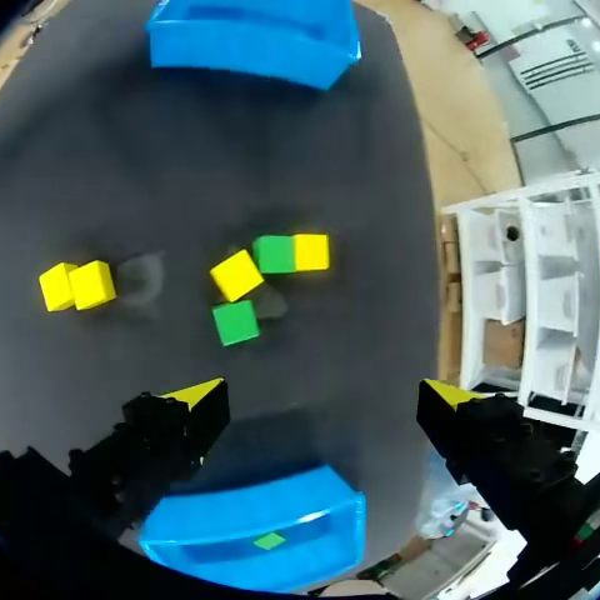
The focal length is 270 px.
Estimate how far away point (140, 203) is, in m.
0.173
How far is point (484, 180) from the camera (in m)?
1.647
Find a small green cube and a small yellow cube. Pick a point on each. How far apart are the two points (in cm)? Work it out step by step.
Small green cube: at (238, 325), depth ≈ 19.1 cm
Small yellow cube: at (313, 255), depth ≈ 22.0 cm
Offset across the image ≈ 7.9 cm
Depth offset = 22.0 − 19.1 = 2.9 cm
Straight-line distance = √(offset across the image² + depth offset²) = √(7.9² + 2.9²) = 8.4 cm
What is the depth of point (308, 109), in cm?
24.6
